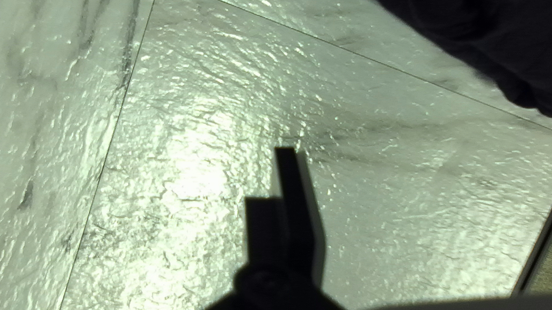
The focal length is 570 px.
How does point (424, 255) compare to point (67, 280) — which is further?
point (424, 255)

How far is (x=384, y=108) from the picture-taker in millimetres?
325

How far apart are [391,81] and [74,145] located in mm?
172

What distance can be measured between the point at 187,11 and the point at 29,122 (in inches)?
3.34

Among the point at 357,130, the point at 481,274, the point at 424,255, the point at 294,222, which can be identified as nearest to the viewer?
the point at 294,222

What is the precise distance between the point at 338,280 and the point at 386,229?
0.042m

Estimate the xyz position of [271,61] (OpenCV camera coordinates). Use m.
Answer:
(-0.003, -0.046, 0.284)

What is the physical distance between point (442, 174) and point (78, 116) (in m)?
0.221

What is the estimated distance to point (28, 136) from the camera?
23.9 centimetres

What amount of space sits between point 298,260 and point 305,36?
19.7cm

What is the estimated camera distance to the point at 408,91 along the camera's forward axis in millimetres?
330

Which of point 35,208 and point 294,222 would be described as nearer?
point 294,222

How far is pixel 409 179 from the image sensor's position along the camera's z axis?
35.0 cm

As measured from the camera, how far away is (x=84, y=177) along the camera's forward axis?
0.842 feet

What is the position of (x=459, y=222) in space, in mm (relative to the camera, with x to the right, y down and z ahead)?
(116, 44, 381)

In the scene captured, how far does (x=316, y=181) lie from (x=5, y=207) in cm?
16.0

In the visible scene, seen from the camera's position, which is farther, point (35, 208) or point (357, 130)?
point (357, 130)

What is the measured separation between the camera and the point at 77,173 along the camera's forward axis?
0.254m

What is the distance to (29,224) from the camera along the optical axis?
25.1 cm

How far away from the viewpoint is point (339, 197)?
330mm

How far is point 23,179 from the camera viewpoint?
0.244 metres

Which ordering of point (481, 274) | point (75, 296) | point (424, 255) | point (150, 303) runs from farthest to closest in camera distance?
point (481, 274) > point (424, 255) > point (150, 303) > point (75, 296)

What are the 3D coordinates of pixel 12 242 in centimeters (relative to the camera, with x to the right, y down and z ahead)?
(-11.9, 3.9, 24.9)
